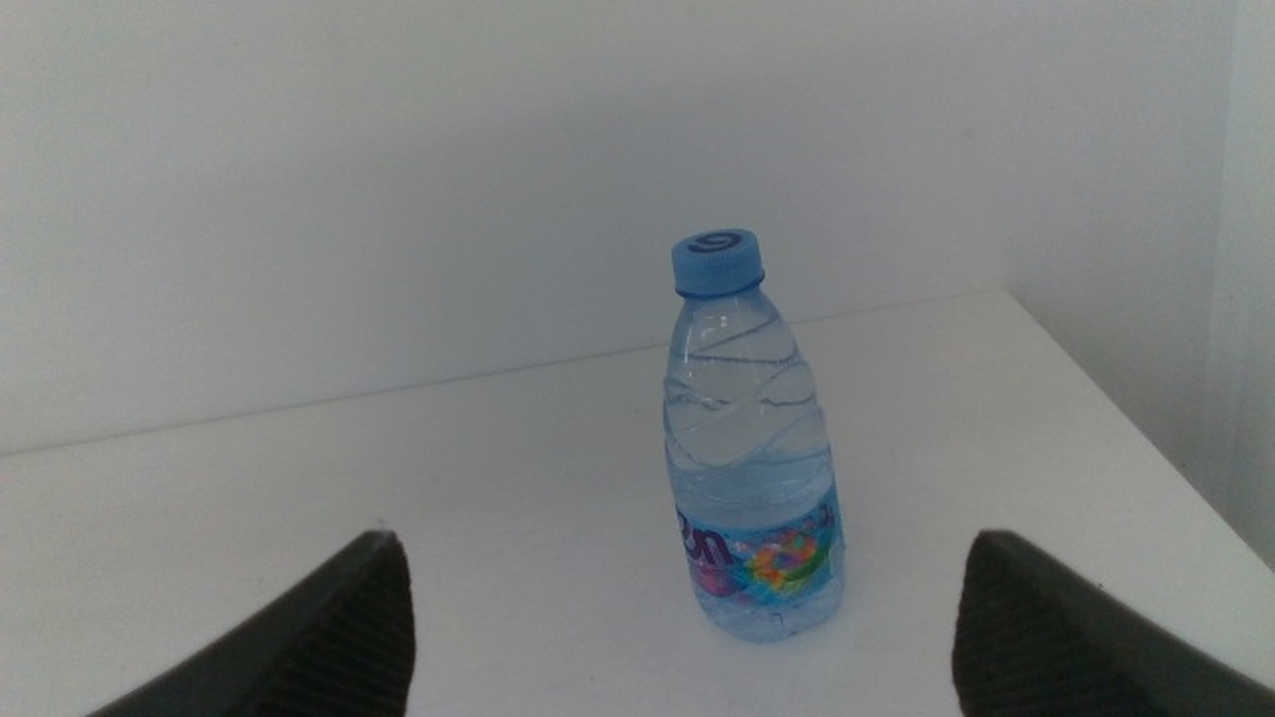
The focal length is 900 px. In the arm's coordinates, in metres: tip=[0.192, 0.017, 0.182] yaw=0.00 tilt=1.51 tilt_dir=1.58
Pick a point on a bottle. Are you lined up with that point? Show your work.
Bottle: at (746, 437)
Where the gripper would land if it went straight down: below the picture
Error right in the picture ≈ 0.019 m
Error up in the picture ≈ 0.197 m
Picture right, in the arm's axes = (cos(yaw), sin(yaw)) = (cos(0.00), sin(0.00)) = (1.000, 0.000)
Picture up, in the arm's axes = (-sin(yaw), cos(yaw)) = (0.000, 1.000)
Move = error right · picture right + error up · picture up = 0.019 · (1.000, 0.000) + 0.197 · (0.000, 1.000) = (0.019, 0.197) m
Goal = tip + move = (0.192, 0.017) + (0.019, 0.197) = (0.211, 0.214) m
Distance to move = √(0.019² + 0.197²) = 0.198 m
Lined up (within 0.02 m)? 0.198 ≥ 0.02, so no
